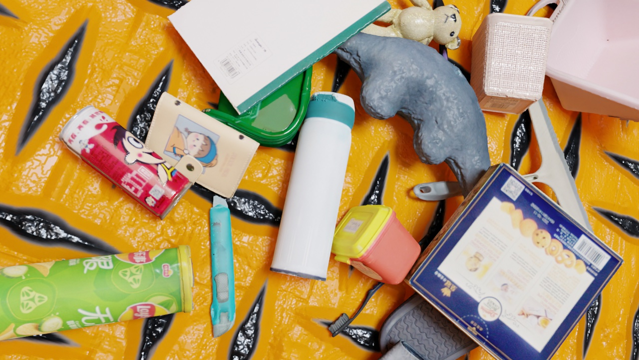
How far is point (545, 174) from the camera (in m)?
0.629
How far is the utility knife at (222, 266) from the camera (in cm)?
52.7
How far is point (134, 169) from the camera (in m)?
0.463
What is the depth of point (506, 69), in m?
0.597
